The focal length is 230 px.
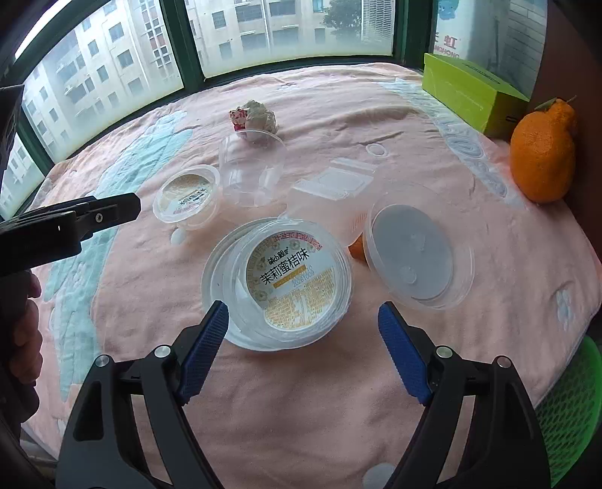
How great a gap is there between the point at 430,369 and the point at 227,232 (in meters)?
0.179

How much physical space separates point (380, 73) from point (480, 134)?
306 mm

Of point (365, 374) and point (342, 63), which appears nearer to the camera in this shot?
point (365, 374)

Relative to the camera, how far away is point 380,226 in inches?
6.14

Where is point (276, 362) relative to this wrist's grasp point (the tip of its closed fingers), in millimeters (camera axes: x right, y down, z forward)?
(-18, 39, 3)

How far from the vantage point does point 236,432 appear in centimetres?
10.6

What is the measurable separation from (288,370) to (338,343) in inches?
1.41

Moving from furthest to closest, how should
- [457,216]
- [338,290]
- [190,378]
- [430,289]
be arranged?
[457,216] > [430,289] > [338,290] > [190,378]

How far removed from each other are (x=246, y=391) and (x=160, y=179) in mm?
264

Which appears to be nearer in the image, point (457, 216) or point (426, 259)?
point (426, 259)

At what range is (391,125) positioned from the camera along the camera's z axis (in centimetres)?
27.2

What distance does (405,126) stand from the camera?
27.1cm

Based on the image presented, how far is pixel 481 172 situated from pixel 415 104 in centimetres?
18.8

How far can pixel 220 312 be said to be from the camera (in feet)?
0.337

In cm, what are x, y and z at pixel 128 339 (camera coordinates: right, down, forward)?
(-14.8, 8.2, 14.2)

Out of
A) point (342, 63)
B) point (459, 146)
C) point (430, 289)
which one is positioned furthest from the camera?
point (342, 63)

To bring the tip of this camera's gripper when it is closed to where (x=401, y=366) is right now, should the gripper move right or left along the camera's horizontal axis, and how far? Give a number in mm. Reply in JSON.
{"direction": "right", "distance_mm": 39}

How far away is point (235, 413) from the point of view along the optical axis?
11.4 centimetres

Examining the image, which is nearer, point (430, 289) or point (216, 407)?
point (216, 407)

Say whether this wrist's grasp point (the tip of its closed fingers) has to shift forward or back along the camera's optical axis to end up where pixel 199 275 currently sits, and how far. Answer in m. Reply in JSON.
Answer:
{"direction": "forward", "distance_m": 0.044}

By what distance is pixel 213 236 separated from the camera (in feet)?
0.634

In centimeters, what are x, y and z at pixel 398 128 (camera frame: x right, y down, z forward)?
(12.9, -15.5, 26.7)

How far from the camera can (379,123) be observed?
0.901 ft

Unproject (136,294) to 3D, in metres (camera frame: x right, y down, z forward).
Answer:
(-0.150, 0.046, 0.166)

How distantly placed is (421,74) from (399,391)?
0.657 meters

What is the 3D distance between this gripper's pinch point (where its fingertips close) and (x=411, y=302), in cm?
7.2

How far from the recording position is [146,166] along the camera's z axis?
28.1 centimetres
